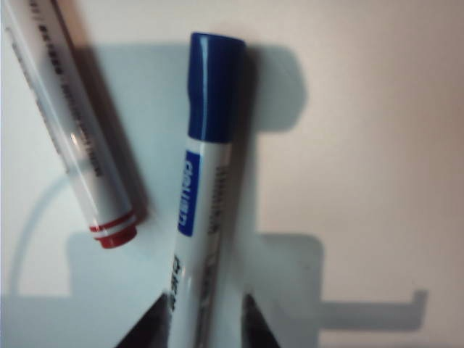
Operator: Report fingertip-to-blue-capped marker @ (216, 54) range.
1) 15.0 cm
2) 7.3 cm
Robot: 2)
